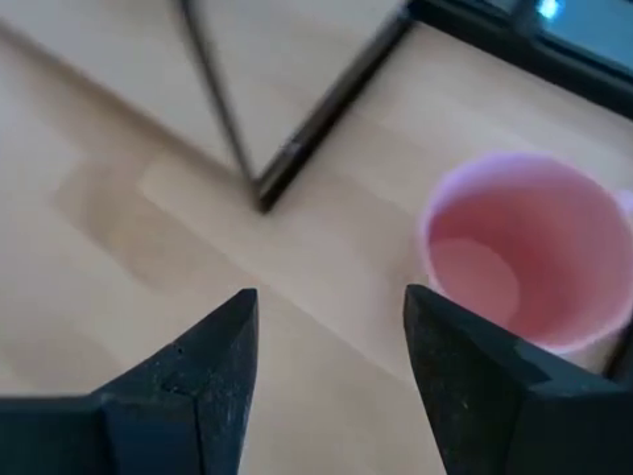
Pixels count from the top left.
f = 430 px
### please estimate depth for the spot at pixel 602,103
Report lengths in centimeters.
The depth is 31 cm.

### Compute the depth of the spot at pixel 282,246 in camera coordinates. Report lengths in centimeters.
Close to 29 cm.

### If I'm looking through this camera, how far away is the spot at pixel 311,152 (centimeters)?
Looks like 30 cm.

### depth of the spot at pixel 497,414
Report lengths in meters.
Maybe 0.07 m.

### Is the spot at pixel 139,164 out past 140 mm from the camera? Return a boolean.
true

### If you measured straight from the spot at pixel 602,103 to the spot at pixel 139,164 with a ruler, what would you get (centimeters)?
~33 cm

